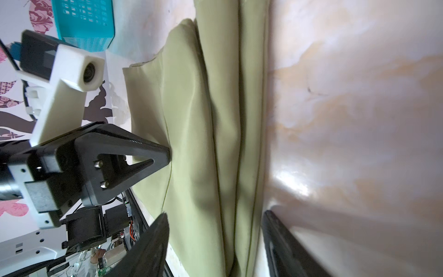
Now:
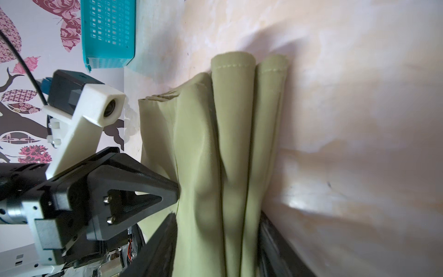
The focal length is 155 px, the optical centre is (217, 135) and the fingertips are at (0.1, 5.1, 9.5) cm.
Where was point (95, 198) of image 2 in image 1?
[86, 163]
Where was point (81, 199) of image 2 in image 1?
[71, 163]
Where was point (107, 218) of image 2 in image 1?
[100, 183]
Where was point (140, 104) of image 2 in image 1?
[125, 73]
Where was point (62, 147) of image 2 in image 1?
[42, 114]
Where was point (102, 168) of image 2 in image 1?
[89, 134]
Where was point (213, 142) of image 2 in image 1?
[203, 85]
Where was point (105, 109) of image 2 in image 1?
[84, 71]
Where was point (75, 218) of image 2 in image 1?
[67, 182]
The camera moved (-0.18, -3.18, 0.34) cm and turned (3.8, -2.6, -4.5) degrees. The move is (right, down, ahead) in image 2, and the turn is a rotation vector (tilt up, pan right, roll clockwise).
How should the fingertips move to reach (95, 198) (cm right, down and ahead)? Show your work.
Match in image 1: (86, 163)
Lens distortion: small
With the camera's turn undone = (86, 163) rotated by (-3.8, 2.6, 4.5) degrees = (94, 163)
Disparity in y = 163 - 198 = -35 px
Pixels from centre = 163 - 135 = 28 px
Depth = (focal length * move down - pixels from centre * move ahead) / disparity = (155 * (-3.18) - 28 * 0.34) / (-35) = (-492.9 - 9.52) / (-35) = -502.42 / (-35) = 14.4 cm
Right of the camera ~ -11.2 cm
Down from the camera ~ 5.5 cm
From the fingertips = (right, down, depth) - fingertips = (-11.2, 5.5, 14.4) - (0.1, 5.1, 9.5) = (-11.3, 0.4, 4.9) cm
If I closed now, would that point be between the fingertips? no
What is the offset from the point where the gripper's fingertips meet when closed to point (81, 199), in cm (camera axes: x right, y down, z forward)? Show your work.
Match in image 1: (71, 163)
Lens distortion: small
With the camera's turn undone = (71, 163) rotated by (-3.8, 2.6, 4.5) degrees = (80, 161)
Disparity in y = 161 - 199 = -38 px
Pixels from centre = 161 - 135 = 26 px
Depth = (focal length * move down - pixels from centre * move ahead) / disparity = (155 * (-3.18) - 26 * 0.34) / (-38) = (-492.9 - 8.84) / (-38) = -501.74 / (-38) = 13.2 cm
Right of the camera ~ -11.5 cm
Down from the camera ~ 5.1 cm
From the fingertips = (right, down, depth) - fingertips = (-11.5, 5.1, 13.2) - (0.1, 5.1, 9.5) = (-11.6, 0.0, 3.7) cm
If I closed now, would that point be between the fingertips? no
